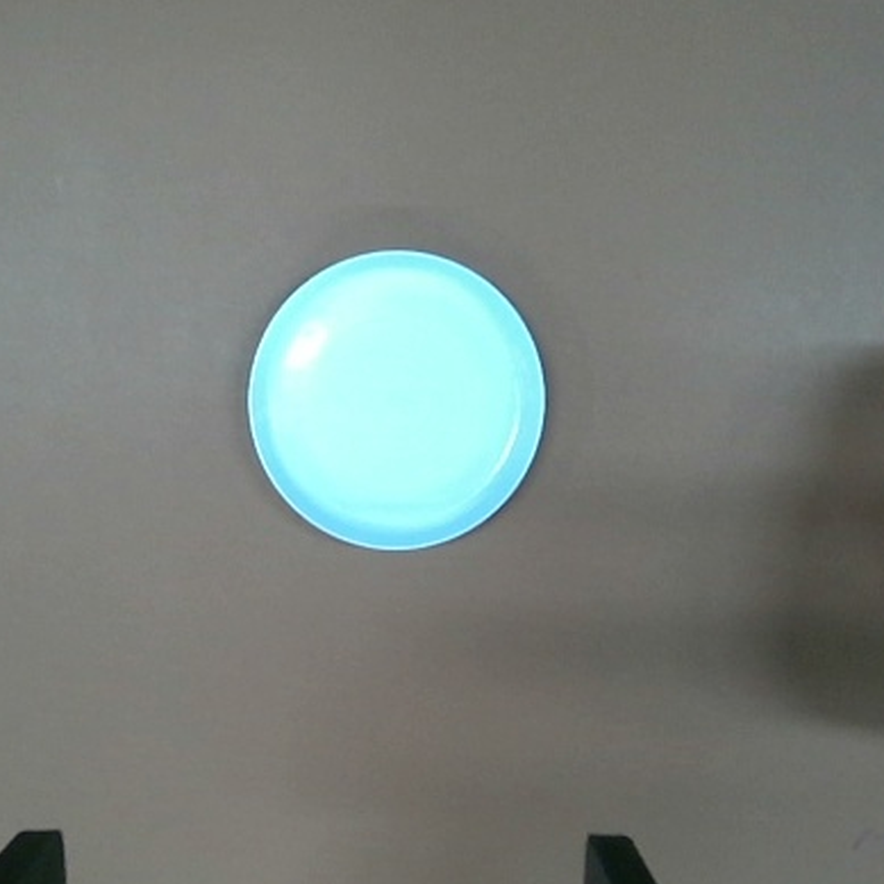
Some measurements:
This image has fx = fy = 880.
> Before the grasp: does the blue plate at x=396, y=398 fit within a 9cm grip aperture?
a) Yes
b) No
b
